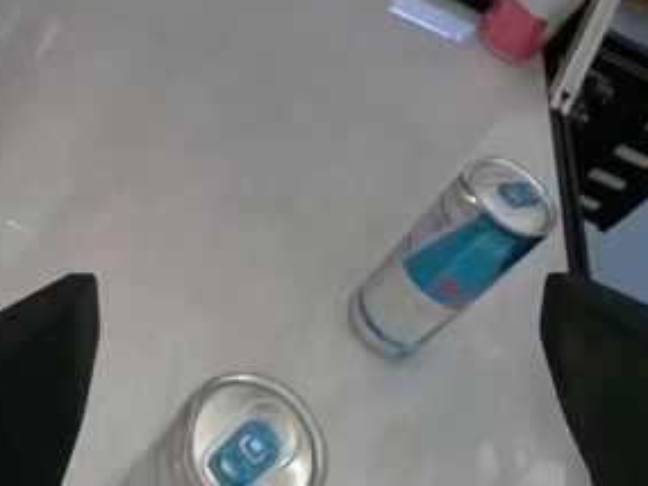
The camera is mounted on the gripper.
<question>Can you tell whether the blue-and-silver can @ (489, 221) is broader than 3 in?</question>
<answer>No</answer>
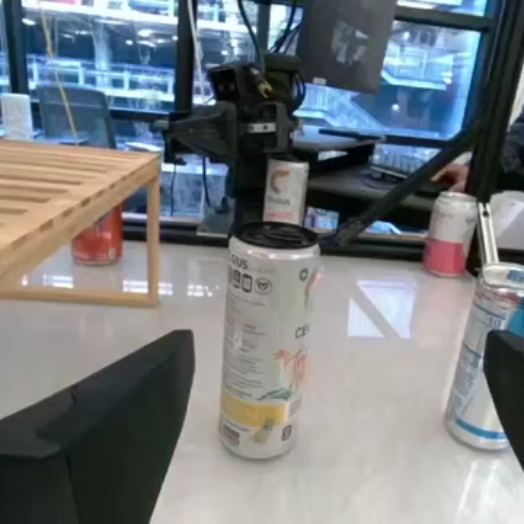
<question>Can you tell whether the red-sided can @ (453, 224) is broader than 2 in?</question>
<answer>Yes</answer>
